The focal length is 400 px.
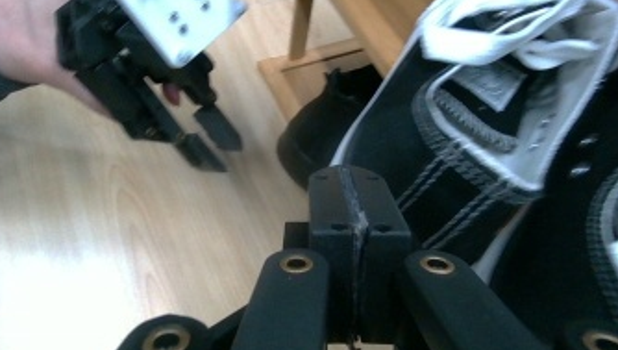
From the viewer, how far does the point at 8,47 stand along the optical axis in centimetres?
23.8

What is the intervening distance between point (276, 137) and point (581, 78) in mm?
303

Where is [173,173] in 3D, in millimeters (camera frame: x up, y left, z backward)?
(2, 134, -394)

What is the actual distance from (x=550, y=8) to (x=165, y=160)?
0.344 m

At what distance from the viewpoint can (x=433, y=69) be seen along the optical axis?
16.4cm

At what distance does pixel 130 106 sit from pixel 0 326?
22.4cm

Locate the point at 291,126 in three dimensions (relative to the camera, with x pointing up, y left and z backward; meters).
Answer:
(0.044, 0.016, -0.375)

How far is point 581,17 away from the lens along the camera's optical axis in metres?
0.165

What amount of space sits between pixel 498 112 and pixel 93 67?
0.690ft

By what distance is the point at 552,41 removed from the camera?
16.9 cm

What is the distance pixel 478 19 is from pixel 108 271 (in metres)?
0.334

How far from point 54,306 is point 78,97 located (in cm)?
18.6

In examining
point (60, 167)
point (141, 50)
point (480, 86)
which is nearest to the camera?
point (480, 86)

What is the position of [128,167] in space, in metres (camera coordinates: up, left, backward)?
(0.007, 0.177, -0.391)

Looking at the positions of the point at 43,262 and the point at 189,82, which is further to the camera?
the point at 43,262

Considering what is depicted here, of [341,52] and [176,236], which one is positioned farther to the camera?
[341,52]

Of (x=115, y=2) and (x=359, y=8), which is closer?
(x=115, y=2)

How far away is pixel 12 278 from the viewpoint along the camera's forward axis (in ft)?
1.077

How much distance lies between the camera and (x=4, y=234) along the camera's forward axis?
34.5 centimetres

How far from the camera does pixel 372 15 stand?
0.263 m

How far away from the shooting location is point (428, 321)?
63mm

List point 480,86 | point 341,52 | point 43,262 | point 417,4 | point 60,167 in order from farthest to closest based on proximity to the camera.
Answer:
point 341,52 > point 60,167 > point 43,262 > point 417,4 > point 480,86

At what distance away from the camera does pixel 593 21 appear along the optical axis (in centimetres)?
16.2
